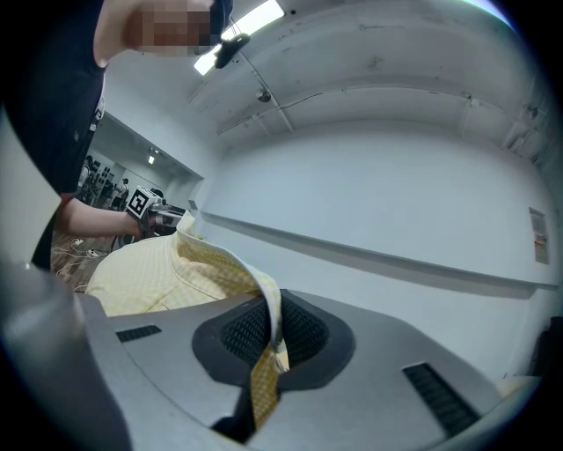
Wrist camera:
Q1. Of the point at (302, 259) and the point at (238, 208), which has the smaller depth?
A1. The point at (302, 259), it seems.

Q2. Of the point at (339, 195) and the point at (296, 136), which has the smaller depth?
A2. The point at (339, 195), it seems.

Q3. Of the point at (298, 130) and the point at (346, 240), which has the smaller depth?
A3. The point at (346, 240), it seems.

Q4. What depth does the camera see the point at (385, 245) at?
A4. I'd estimate 0.87m.

Q5. I'd like to know the distance between the point at (302, 259) and the point at (346, 240).
A5. My estimate is 0.48m.

Q6. Say how far the point at (385, 245) is from the point at (298, 130).
A6. roughly 1.97m

